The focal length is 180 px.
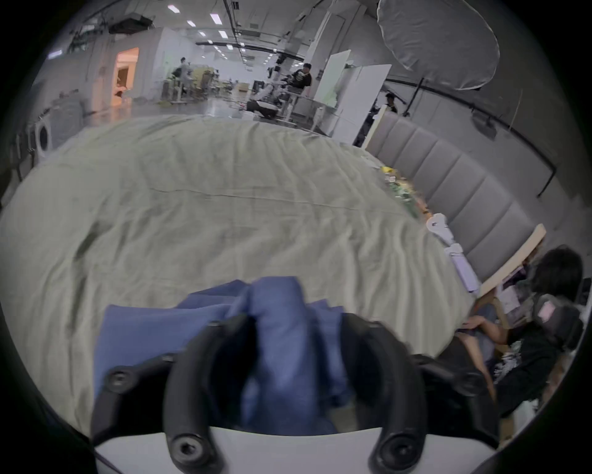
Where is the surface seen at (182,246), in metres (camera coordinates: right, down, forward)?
(-0.148, 0.011, 0.196)

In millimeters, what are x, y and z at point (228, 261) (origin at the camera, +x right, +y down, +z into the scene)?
(-85, 30, 208)

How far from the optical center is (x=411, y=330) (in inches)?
8.72

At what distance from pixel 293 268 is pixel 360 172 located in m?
0.512

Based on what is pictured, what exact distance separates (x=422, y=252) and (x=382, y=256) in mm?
175

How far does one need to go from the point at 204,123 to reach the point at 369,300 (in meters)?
0.792

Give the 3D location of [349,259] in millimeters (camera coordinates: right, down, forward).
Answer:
(87, 36, 280)

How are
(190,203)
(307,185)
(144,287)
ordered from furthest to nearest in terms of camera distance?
(307,185) > (190,203) > (144,287)

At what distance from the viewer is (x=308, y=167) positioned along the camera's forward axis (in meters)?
0.480

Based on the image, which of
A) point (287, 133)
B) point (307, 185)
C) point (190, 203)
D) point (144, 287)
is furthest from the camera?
point (287, 133)

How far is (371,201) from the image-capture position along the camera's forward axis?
453 mm

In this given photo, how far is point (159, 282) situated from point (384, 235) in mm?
412

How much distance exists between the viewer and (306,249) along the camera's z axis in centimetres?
26.4

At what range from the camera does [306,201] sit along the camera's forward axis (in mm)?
354

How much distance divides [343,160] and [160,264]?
667mm

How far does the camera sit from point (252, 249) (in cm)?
23.2

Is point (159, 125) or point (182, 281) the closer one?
point (182, 281)

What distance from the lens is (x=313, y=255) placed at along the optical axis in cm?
26.3

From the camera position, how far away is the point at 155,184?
251 millimetres

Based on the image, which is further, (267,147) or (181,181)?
(267,147)

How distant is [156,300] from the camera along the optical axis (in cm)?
14.3

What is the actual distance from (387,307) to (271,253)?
0.655ft

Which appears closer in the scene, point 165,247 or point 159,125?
point 165,247
